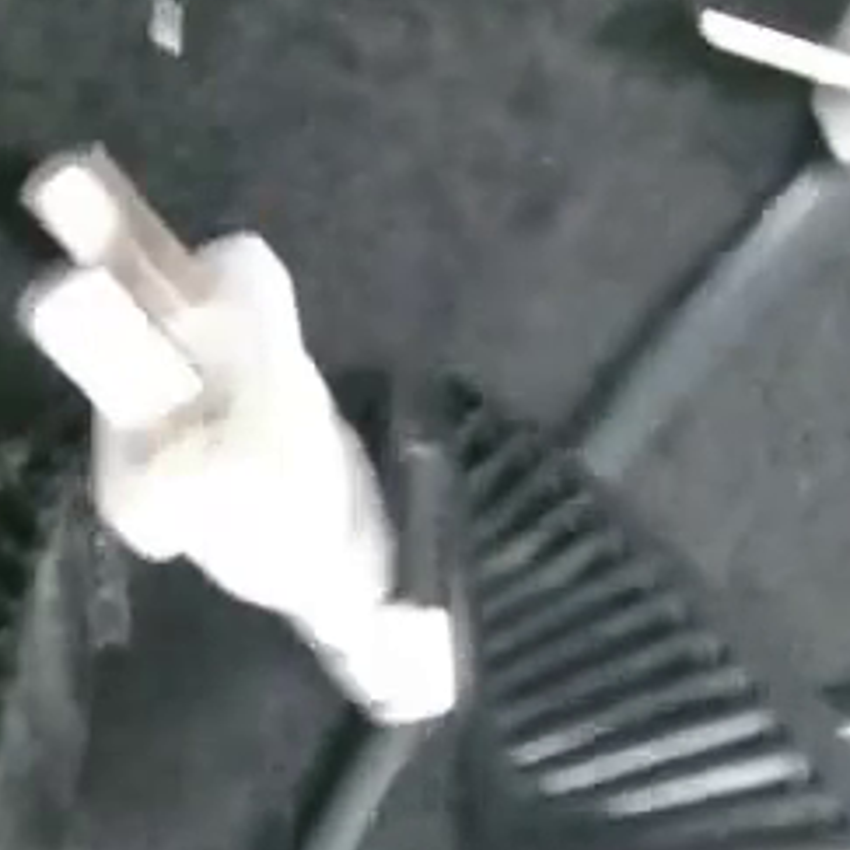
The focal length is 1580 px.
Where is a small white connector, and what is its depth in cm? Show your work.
Location: (232, 470)
Opposite edges: (99, 503), (331, 397)
Apparent span = √((331 - 99)² + (503 - 397)²) = 255 px
Real span ≈ 1.7 cm
Distance = focal length × real span / apparent span = 1580 × 1.7 / 255 = 10.5 cm
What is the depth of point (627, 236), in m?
0.123
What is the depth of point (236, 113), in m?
0.110
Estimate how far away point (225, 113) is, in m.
0.110
